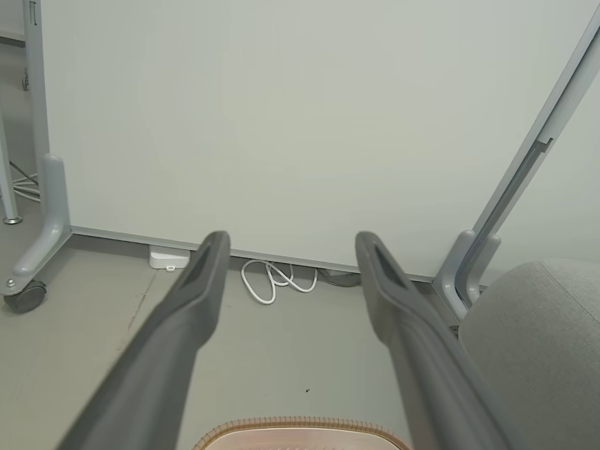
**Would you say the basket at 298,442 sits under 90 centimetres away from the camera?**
Yes.

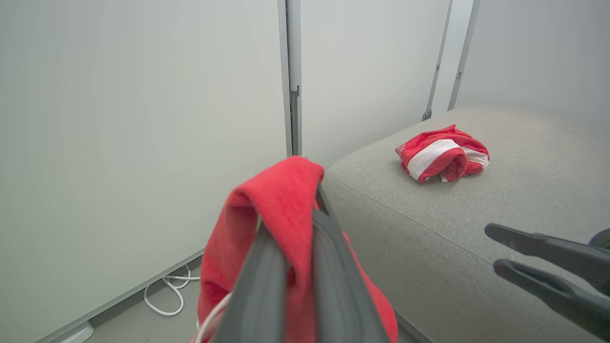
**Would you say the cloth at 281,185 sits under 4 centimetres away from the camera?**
No.

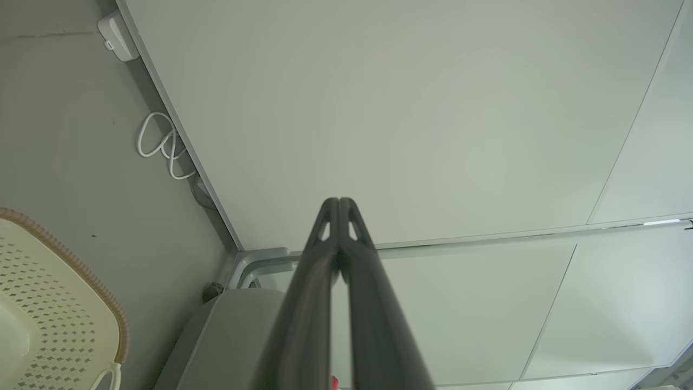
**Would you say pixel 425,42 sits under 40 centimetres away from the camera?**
No.

